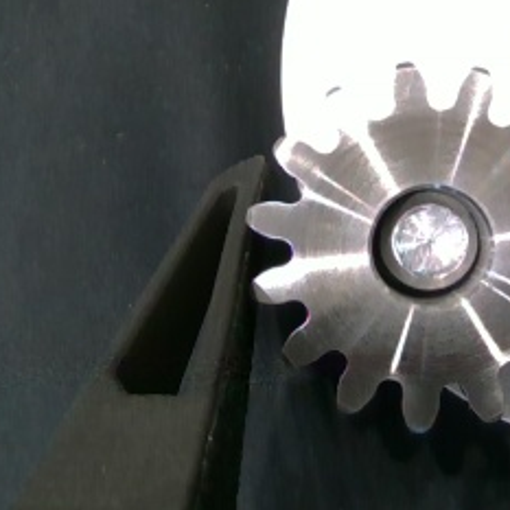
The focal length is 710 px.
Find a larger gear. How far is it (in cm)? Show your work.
Location: (434, 239)
Opposite edges: (356, 123), (505, 365)
Span in pixels = sqrt((505 - 356)**2 + (365 - 123)**2) = 284 px
Real span ~ 3.8 cm
Distance = focal length * real span / span in pixels = 710 * 3.8 / 284 = 9.5 cm
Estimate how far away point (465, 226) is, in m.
0.096
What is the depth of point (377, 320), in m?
0.095
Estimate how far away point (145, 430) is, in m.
0.071
